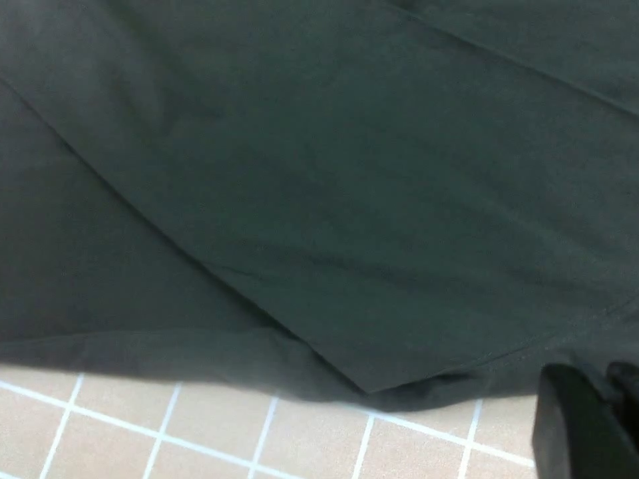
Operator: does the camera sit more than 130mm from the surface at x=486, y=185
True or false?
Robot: True
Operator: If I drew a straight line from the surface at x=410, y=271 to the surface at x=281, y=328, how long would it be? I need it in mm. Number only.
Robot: 71
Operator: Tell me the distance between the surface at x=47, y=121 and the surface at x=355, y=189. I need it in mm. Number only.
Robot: 173
